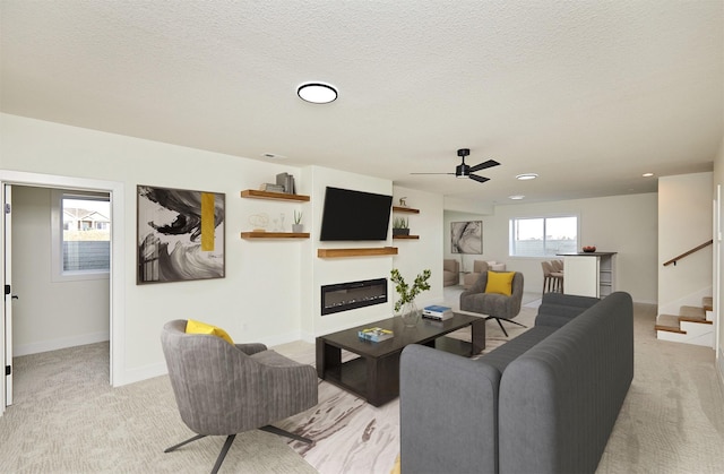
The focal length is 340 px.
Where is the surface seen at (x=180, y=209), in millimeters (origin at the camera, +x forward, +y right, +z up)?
(3641, -1952, 292)

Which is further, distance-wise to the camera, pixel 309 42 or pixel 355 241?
pixel 355 241

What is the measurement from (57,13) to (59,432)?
107 inches

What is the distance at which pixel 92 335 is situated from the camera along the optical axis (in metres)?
4.54

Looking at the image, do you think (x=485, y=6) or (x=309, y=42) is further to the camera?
(x=309, y=42)

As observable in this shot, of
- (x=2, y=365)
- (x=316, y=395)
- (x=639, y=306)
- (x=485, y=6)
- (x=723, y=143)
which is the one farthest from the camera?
(x=639, y=306)

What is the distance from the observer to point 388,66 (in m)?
1.93

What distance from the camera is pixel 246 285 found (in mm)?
4191

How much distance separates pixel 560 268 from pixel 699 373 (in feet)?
15.5

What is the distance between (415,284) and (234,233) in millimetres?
2234

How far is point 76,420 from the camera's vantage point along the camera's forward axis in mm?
2619

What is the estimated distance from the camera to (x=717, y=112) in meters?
2.65

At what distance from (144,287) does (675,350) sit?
6134mm

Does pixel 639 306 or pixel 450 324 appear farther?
pixel 639 306

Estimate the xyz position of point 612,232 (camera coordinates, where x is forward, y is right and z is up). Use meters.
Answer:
(7.61, 5.63, 0.10)

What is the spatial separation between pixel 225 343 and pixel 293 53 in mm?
1636

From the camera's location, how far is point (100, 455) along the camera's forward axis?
2.20m

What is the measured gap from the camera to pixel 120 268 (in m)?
3.29

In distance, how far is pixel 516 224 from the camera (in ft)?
30.6

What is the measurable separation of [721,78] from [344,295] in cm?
426

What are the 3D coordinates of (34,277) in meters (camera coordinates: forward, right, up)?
(4.16, -4.02, -0.50)

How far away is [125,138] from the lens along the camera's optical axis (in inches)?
130

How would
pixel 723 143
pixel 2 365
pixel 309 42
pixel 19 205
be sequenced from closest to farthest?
pixel 309 42, pixel 2 365, pixel 723 143, pixel 19 205
